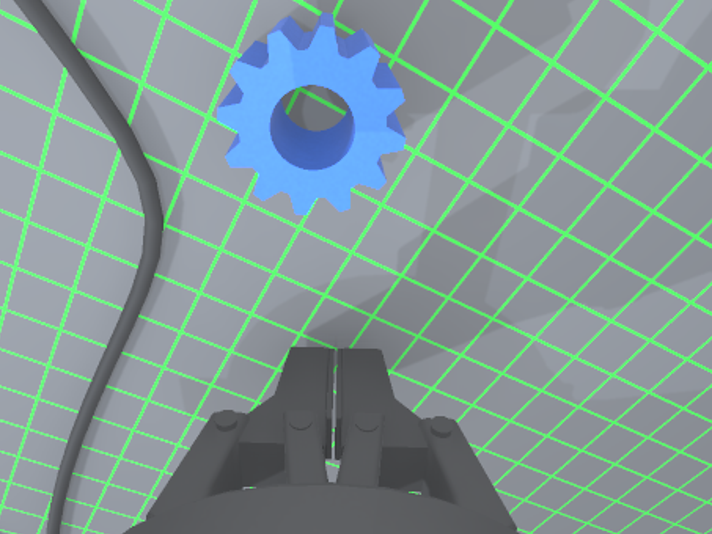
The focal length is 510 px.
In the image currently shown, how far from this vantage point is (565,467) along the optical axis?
0.526 feet

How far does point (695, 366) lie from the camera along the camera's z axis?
5.56 inches

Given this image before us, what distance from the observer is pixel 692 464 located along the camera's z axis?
16.2 cm

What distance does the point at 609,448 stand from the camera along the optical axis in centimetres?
15.7

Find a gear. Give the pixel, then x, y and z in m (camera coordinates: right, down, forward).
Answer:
[300, 148], at (-0.010, -0.021, 0.092)

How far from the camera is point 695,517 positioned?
0.176 m

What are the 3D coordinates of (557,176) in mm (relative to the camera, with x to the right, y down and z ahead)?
(43, -19, 111)

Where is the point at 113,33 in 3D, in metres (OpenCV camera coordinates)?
(-0.045, -0.043, 0.093)

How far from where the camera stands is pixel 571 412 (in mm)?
148

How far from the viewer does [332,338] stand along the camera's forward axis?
0.131 metres

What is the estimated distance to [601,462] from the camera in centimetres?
16.0
